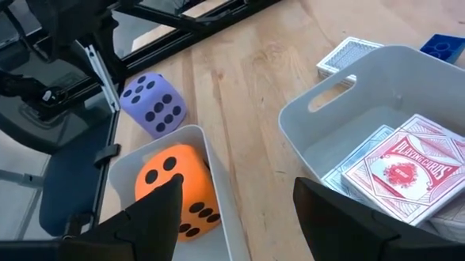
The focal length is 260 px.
Q1. If you cut out the pink card at pixel <407, 176> and the orange die at pixel <178, 160> and pasted them in a row keeping their left-to-right order, which would be leftmost, the orange die at pixel <178, 160> or the pink card at pixel <407, 176>?
A1. the orange die

Q2. Is the pale grey plastic tray at pixel <409, 84> most distant from the left or right edge of the photo?
A2. left

Q3. In a frame centered on the pink card at pixel <407, 176> with image x pointing right, is the x coordinate of the orange die at pixel <178, 160> positive or negative?
A3. negative

